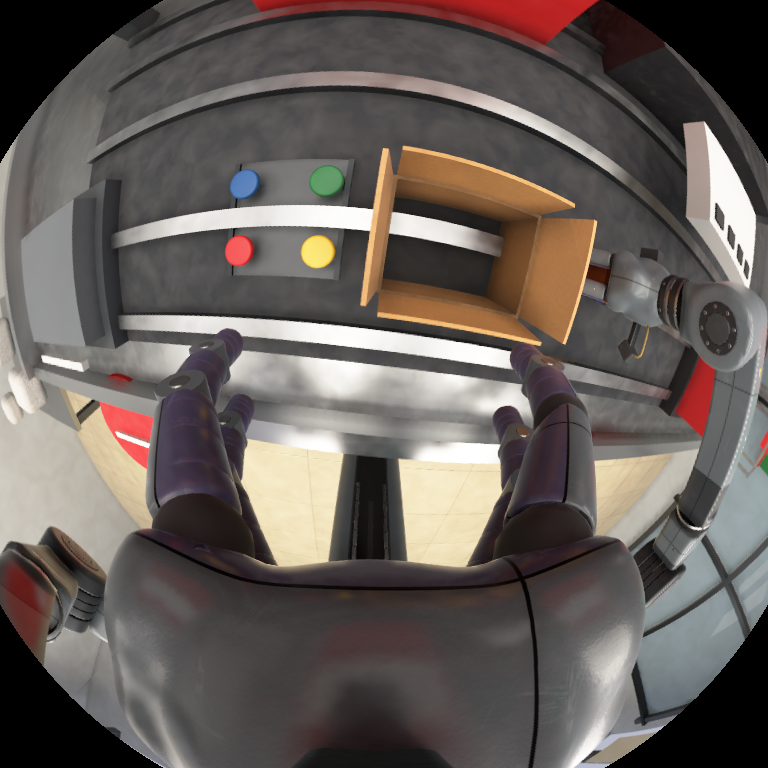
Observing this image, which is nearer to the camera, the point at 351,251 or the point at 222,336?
the point at 222,336

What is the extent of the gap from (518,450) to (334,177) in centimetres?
35.4

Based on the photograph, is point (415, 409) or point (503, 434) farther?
point (415, 409)

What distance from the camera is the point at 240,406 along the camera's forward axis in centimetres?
14.5

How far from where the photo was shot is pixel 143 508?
8.157 feet

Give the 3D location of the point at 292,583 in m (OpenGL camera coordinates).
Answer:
(-0.012, -0.026, -0.026)

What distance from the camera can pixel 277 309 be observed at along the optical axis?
381mm

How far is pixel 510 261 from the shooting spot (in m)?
0.30

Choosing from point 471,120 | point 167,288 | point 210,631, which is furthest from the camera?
point 167,288

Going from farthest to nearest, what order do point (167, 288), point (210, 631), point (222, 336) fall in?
point (167, 288) → point (222, 336) → point (210, 631)

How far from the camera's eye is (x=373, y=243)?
17.4cm

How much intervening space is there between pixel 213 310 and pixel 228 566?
46.2 cm

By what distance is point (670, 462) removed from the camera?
7.057ft

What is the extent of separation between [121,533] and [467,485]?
542.8 cm

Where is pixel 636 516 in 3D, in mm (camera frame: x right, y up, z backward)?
(4064, -2132, -2523)

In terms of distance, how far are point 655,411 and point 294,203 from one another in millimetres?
1062

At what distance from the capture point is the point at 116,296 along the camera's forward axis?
1.065 feet

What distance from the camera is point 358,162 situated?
0.909 feet

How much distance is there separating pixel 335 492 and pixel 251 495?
0.81 meters

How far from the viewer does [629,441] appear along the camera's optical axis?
1.695ft

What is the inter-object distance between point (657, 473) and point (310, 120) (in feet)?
16.27

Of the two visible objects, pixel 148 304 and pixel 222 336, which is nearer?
pixel 222 336

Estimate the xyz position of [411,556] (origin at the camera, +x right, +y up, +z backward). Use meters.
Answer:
(0.316, -1.982, -2.617)
